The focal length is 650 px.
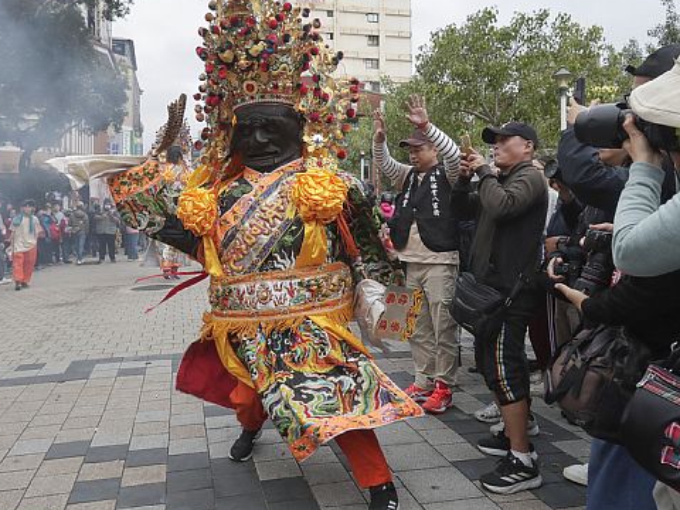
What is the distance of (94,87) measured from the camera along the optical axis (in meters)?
18.7

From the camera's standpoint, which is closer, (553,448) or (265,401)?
(265,401)

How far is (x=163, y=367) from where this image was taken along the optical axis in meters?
6.09

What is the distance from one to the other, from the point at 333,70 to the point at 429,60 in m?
18.7

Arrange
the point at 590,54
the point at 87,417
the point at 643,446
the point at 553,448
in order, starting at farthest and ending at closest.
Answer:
the point at 590,54, the point at 87,417, the point at 553,448, the point at 643,446

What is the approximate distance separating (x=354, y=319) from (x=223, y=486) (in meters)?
1.11

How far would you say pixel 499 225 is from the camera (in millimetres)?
3452

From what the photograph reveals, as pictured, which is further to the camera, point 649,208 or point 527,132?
point 527,132

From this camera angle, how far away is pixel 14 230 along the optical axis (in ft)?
40.3

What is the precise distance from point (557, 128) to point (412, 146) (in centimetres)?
1739

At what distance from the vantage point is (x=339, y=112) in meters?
3.52

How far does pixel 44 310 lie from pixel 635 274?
9.69 metres

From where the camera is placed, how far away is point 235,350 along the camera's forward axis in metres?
3.31

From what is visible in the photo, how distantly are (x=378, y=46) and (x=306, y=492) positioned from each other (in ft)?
212

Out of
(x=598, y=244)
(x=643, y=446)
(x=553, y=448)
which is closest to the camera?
(x=643, y=446)

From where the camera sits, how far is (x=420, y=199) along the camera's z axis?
4592 mm

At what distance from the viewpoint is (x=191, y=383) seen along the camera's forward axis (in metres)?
3.57

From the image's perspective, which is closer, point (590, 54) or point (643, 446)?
point (643, 446)

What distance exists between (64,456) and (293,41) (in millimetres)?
2760

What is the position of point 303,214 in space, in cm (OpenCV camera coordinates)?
(-18, -20, 318)

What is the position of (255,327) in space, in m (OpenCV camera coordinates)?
(-0.41, 0.35, 3.19)

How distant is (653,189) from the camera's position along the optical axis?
5.39ft

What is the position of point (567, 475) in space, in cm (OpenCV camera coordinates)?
(118, 114, 342)
